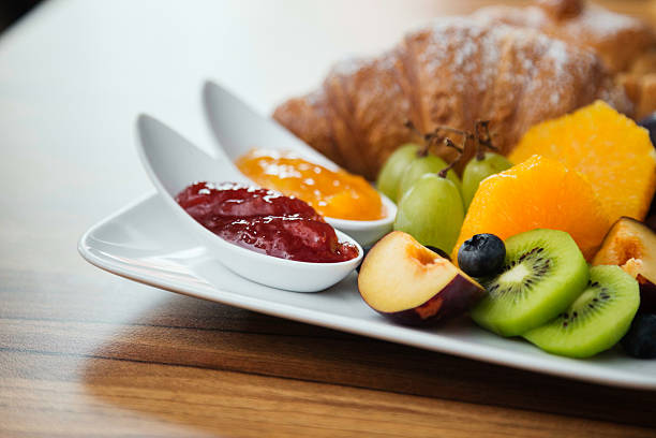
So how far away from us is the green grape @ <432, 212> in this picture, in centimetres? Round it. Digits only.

42

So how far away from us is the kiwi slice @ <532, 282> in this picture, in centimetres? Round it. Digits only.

37

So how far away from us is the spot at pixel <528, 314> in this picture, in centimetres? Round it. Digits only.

36

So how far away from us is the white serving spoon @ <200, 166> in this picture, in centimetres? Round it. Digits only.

48

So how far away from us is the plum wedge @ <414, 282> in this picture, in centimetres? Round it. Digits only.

37

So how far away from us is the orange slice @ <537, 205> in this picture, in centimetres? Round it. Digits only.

40

